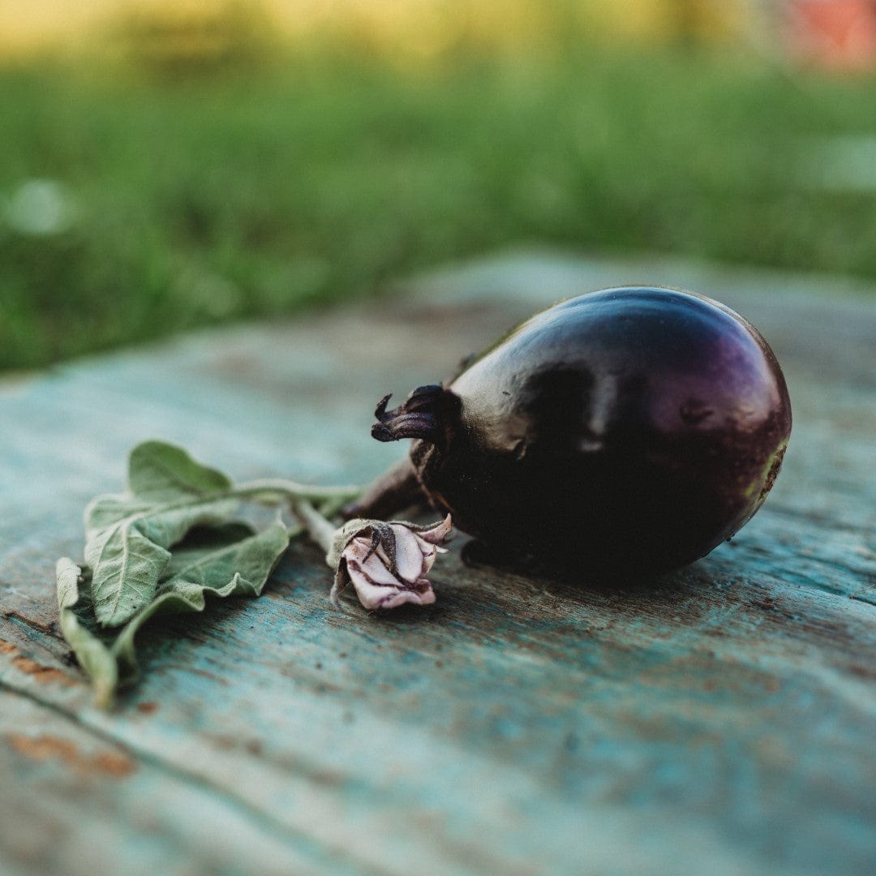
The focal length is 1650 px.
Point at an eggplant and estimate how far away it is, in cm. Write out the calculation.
Position in the image: (599, 437)
Edge pixels: (349, 511), (787, 398)
Apparent size = √((787 - 349)² + (511 - 398)²) = 452 px
Actual size ≈ 12.1 cm
Distance from the camera = focal length · actual size / apparent size = 1650 · 12.1 / 452 = 44.2 cm
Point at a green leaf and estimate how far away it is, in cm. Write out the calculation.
Position in the image: (148, 526)
Edge pixels: (94, 607), (192, 460)
Apparent size = √((192 - 94)² + (607 - 460)²) = 177 px
Actual size ≈ 5.2 cm
Distance from the camera = focal length · actual size / apparent size = 1650 · 5.2 / 177 = 48.5 cm
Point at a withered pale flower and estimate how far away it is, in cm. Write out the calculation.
Position in the image: (386, 560)
Edge pixels: (330, 565), (445, 551)
Apparent size = √((445 - 330)² + (565 - 551)²) = 116 px
Actual size ≈ 3.2 cm
Distance from the camera = focal length · actual size / apparent size = 1650 · 3.2 / 116 = 45.5 cm
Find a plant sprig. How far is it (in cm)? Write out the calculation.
Position in the image: (167, 554)
Edge pixels: (62, 633), (359, 488)
Apparent size = √((359 - 62)² + (633 - 488)²) = 331 px
Actual size ≈ 9.6 cm
Distance from the camera = focal length · actual size / apparent size = 1650 · 9.6 / 331 = 47.9 cm
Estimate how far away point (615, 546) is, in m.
0.45
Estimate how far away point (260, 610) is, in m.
0.46
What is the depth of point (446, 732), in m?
0.40
